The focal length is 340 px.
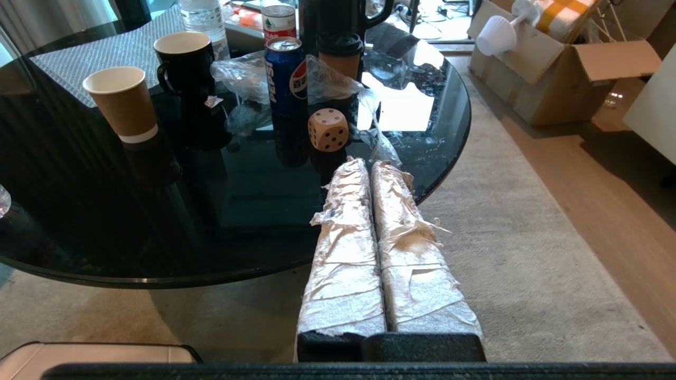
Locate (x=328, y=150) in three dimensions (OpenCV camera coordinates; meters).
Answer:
(-0.017, -0.066, 0.528)

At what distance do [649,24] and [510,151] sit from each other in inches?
26.50

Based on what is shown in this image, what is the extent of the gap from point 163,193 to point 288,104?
0.244 meters

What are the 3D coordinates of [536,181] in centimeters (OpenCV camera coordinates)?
(66.7, -3.8, 114.2)

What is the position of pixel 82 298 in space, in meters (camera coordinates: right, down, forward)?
(-0.621, 0.254, 0.816)

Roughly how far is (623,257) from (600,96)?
29.02 inches

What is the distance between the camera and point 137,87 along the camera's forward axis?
490mm

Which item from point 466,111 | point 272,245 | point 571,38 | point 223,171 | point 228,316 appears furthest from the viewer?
point 571,38

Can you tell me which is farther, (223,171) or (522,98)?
(522,98)

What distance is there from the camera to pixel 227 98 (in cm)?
64.2

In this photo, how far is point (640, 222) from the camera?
1028 millimetres

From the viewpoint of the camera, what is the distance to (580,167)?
1206 millimetres

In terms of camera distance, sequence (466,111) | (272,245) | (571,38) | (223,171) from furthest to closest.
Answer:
(571,38), (466,111), (223,171), (272,245)

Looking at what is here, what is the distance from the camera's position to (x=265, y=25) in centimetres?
63.5

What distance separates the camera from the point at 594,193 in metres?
1.111

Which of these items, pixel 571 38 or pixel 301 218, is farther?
pixel 571 38

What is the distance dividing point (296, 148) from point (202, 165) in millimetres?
143

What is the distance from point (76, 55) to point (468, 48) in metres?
1.816

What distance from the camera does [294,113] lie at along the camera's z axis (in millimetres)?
593

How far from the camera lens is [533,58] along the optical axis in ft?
4.095

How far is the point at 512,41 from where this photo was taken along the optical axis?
4.239ft

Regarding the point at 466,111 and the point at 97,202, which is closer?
the point at 97,202

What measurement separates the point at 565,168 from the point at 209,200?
48.51 inches
